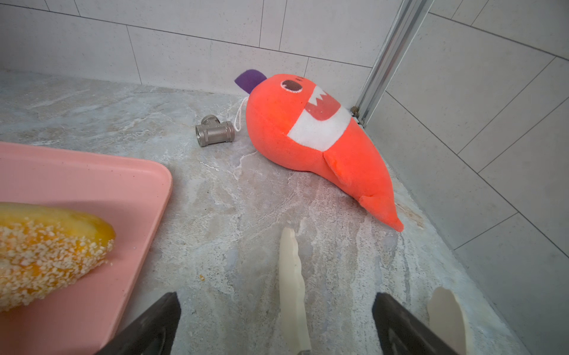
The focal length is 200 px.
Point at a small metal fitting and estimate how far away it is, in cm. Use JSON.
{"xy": [212, 132], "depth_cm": 26.0}
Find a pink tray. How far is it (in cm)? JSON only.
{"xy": [115, 188], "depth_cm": 20.0}
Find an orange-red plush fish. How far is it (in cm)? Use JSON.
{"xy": [305, 132], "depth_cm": 20.1}
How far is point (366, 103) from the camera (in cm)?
44.5
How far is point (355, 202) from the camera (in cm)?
25.3
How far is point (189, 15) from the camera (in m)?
0.317
